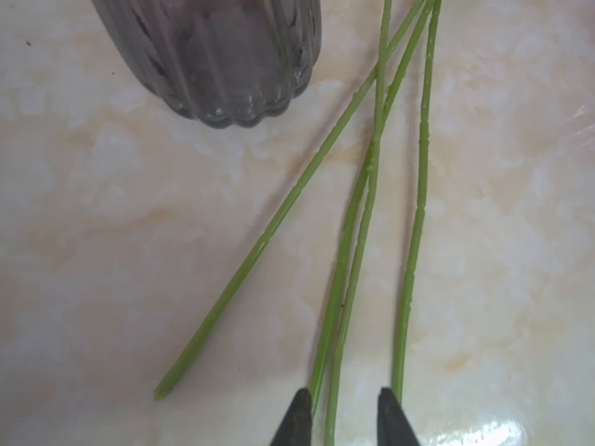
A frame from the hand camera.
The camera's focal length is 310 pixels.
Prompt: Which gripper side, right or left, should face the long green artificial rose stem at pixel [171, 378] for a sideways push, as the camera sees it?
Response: left

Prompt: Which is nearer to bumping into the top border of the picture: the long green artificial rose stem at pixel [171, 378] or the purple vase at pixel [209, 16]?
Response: the purple vase

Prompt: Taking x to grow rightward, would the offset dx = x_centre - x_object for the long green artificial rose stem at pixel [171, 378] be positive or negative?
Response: positive

